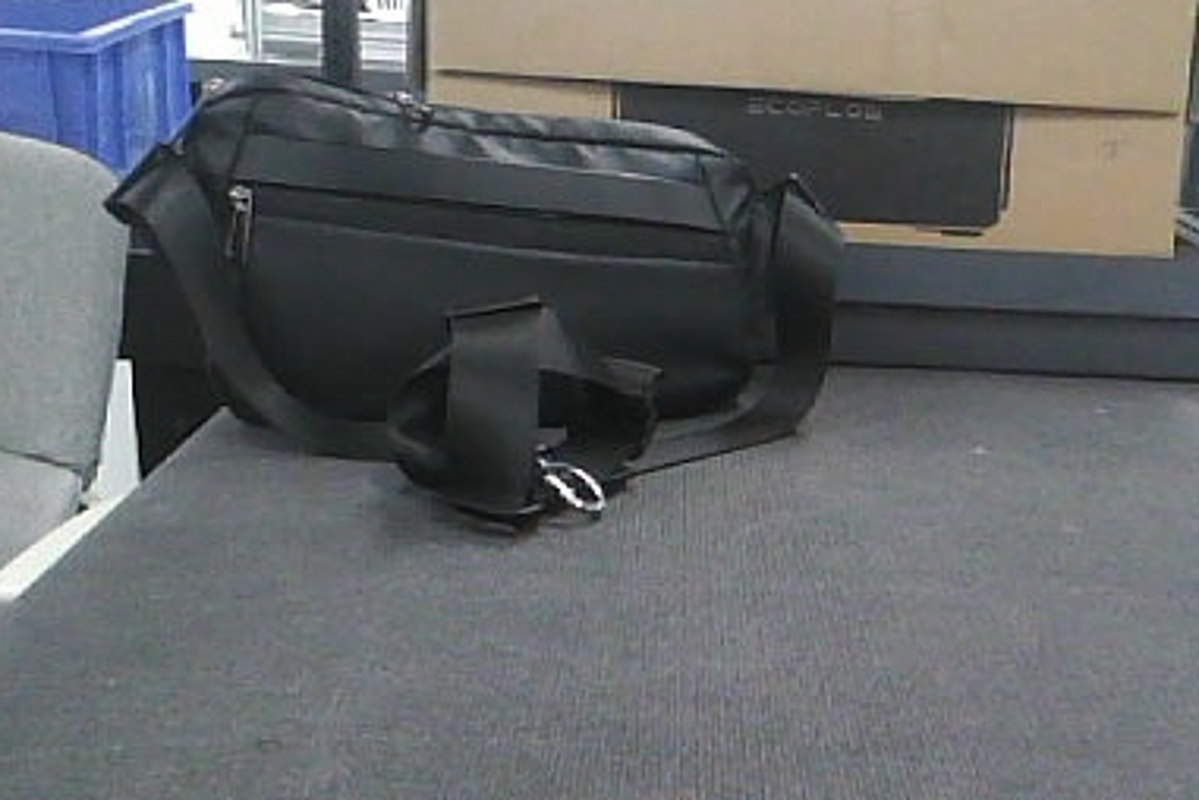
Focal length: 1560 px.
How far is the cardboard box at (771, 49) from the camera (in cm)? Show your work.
True span ≈ 44.2 cm
Edge pixels: (420, 28), (1186, 74)
Apparent span = √((1186 − 420)² + (74 − 28)²) = 767 px
Distance from the camera = focal length × true span / apparent span = 1560 × 44.2 / 767 = 89.9 cm
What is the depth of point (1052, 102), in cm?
90.6
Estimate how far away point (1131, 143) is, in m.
0.917
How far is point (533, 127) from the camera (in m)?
0.790
